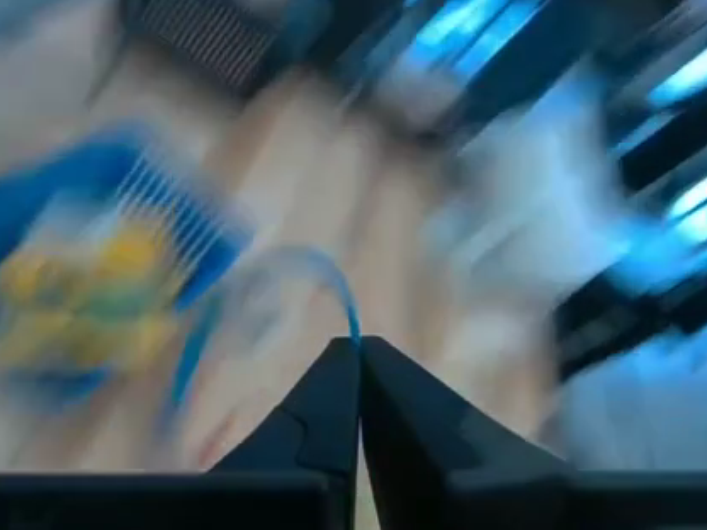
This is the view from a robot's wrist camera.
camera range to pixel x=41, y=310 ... 25.7 centimeters
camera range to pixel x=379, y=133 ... 62.0 centimeters
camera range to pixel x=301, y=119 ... 54.6 centimeters
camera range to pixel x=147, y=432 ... 29.7 centimeters
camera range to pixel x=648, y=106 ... 60.2 centimeters
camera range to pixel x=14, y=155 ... 33.5 centimeters
